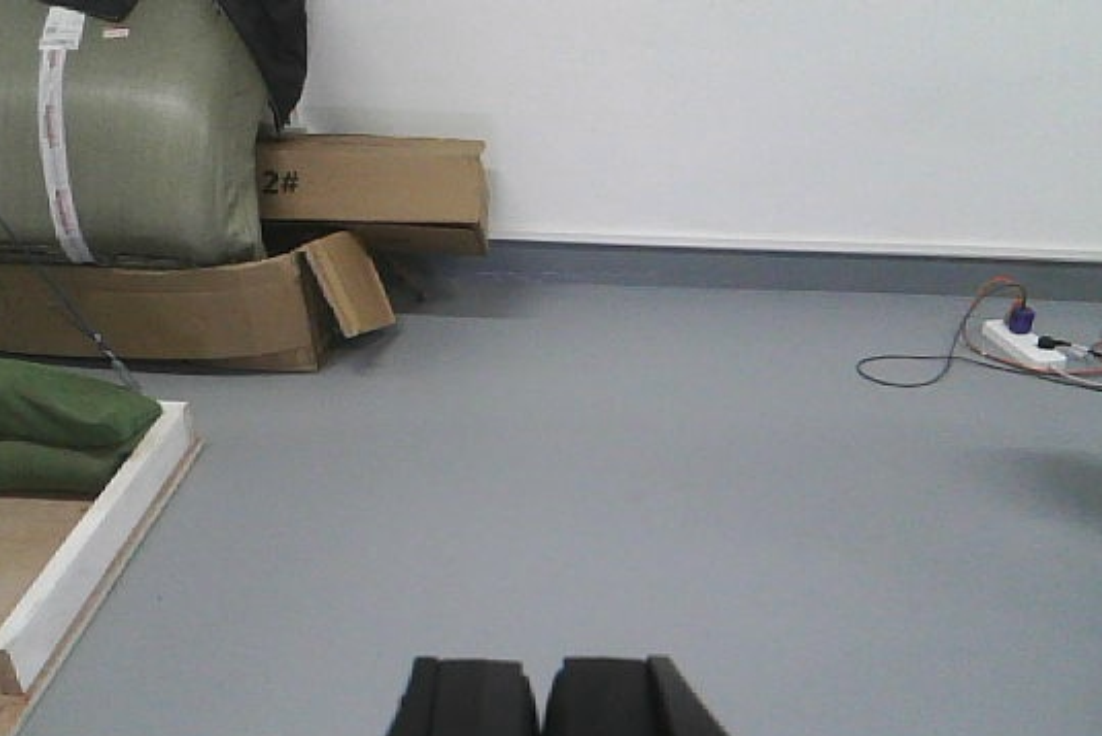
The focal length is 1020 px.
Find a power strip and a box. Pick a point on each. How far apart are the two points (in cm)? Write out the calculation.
Power strip: pixel (1010, 345), depth ≈ 228.9 cm
Box: pixel (410, 194), depth ≈ 222.8 cm
Difference across the image ≈ 137.0 cm
Depth difference = 228.9 − 222.8 = 6.1 cm
Straight-line distance = √(difference across the image² + depth difference²) = √(137.0² + 6.1²) = 137.1 cm
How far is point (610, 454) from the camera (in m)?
1.91
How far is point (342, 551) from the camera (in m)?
1.64
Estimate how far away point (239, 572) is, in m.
1.59
